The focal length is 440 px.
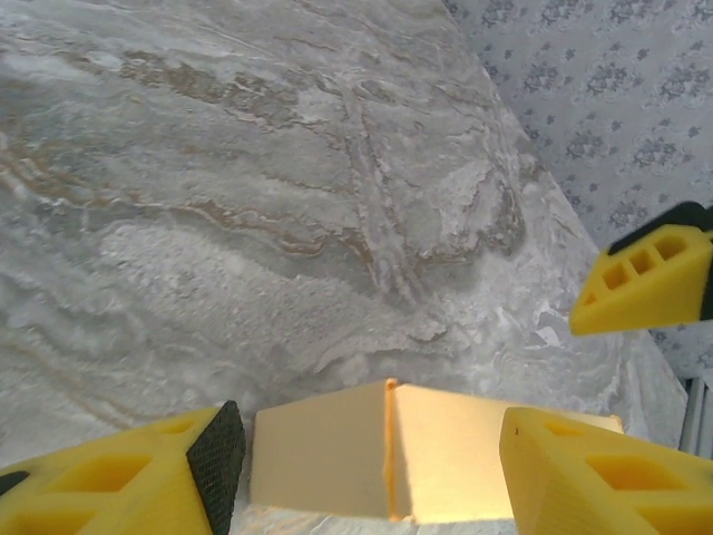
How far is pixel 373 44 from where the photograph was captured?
434 millimetres

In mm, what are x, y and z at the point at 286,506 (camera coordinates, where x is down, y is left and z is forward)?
(94, 30, 171)

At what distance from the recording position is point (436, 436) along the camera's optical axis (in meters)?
0.14

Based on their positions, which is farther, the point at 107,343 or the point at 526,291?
the point at 526,291

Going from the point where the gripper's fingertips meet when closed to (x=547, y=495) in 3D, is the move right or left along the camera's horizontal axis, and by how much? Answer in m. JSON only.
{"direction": "right", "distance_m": 0.029}

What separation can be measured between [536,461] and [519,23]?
2.270 ft

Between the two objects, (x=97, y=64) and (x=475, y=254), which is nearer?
(x=97, y=64)

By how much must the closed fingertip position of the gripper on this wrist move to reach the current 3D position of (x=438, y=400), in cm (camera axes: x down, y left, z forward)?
(0.9, -2.4, 5.4)

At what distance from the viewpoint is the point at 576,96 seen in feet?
1.98

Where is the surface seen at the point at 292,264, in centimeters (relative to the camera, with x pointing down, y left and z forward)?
(-0.2, 4.2, 26.4)

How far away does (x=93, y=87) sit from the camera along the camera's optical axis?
0.23 metres

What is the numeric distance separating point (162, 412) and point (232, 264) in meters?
0.08

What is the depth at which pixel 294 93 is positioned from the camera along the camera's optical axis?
33.0 cm

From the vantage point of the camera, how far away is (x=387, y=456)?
0.13 m

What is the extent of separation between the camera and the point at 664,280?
0.18 metres

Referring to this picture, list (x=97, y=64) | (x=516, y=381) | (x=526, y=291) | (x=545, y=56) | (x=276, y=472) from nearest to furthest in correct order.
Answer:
(x=276, y=472) → (x=97, y=64) → (x=516, y=381) → (x=526, y=291) → (x=545, y=56)

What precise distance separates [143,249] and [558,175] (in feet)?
1.99

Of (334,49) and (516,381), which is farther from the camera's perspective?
(334,49)

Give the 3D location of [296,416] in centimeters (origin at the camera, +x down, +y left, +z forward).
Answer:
(6.1, 2.7, 18.0)

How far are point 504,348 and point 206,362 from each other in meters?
0.24

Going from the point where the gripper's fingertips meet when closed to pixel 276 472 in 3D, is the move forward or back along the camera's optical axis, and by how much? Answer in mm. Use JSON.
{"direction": "forward", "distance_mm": 91}

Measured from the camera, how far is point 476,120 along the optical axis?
0.51 meters

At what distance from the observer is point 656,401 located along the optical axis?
0.50 m

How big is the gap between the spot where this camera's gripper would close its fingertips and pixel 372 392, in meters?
0.05

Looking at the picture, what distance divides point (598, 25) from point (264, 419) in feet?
2.07

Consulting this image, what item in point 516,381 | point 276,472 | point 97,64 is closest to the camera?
point 276,472

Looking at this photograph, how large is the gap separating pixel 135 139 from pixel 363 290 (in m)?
0.16
